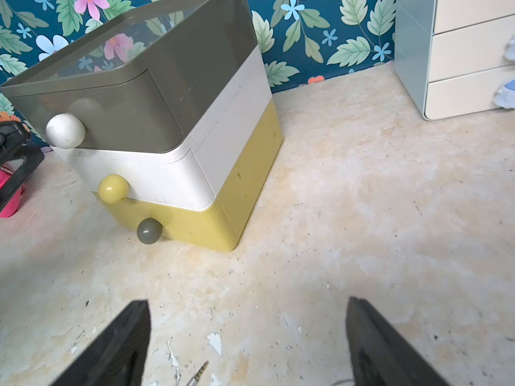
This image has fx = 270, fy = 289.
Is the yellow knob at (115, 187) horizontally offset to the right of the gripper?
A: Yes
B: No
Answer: B
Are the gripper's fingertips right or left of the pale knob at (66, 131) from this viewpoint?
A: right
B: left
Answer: A
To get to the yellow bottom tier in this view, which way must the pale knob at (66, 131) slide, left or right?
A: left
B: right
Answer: B
